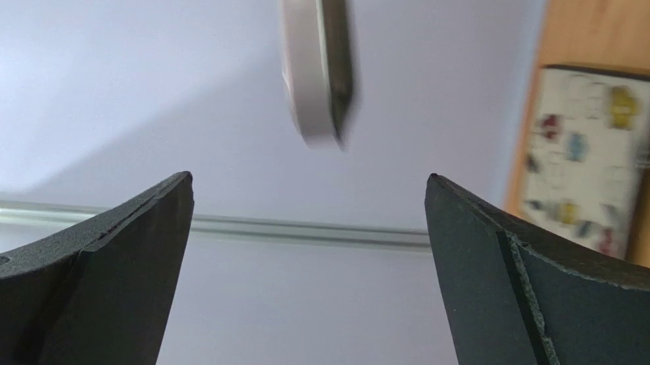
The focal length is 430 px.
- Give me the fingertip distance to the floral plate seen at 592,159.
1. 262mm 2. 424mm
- 2
